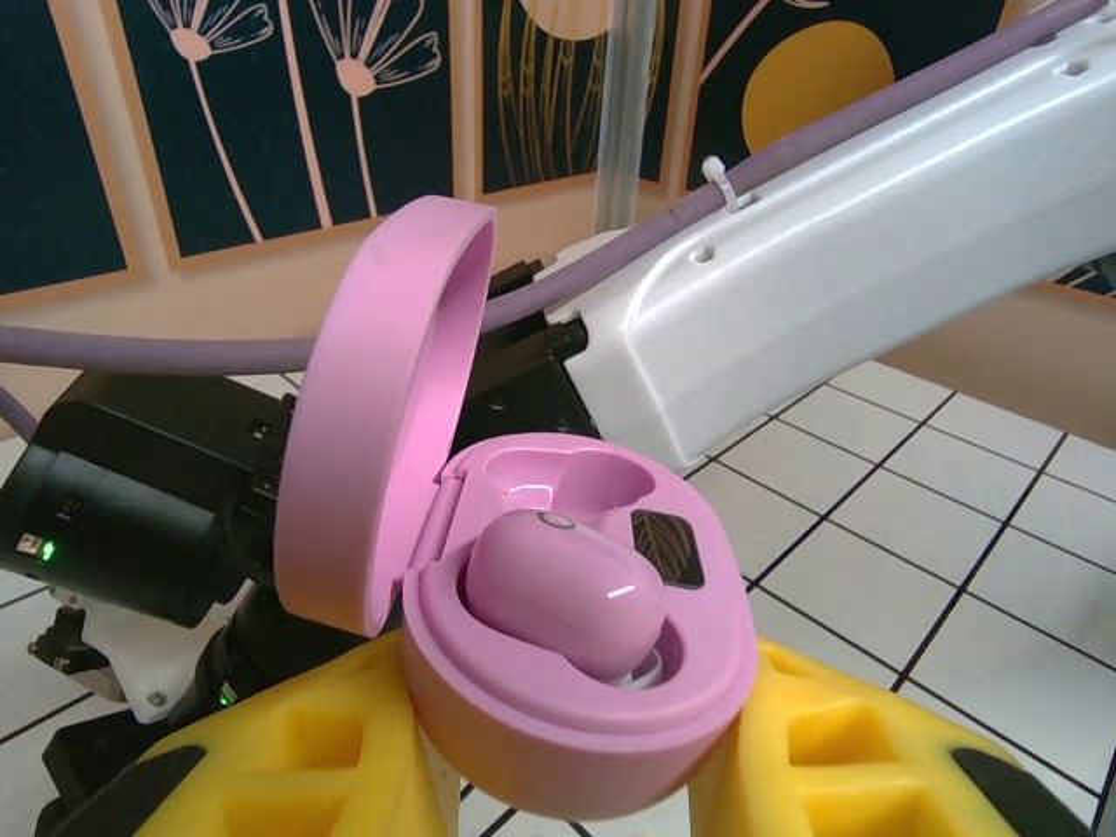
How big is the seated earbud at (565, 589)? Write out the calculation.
Physical span: about 2.1 cm
Edges: (474, 544), (659, 635)
Span in pixels = sqrt((659 - 474)^2 + (635 - 544)^2) = 206 px
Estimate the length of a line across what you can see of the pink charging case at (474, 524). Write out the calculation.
Physical span: about 5.6 cm
Edges: (326, 321), (669, 792)
Span in pixels = sqrt((669 - 326)^2 + (792 - 321)^2) = 583 px
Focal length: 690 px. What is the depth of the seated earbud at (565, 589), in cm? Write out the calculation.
Depth = focal length * physical span / span in pixels = 690 * 2.1 / 206 = 7.0 cm
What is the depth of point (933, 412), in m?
0.659
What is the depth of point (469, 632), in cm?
6.7
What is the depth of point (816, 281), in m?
0.167
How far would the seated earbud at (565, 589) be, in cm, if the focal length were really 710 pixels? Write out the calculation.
Depth = focal length * physical span / span in pixels = 710 * 2.1 / 206 = 7.2 cm
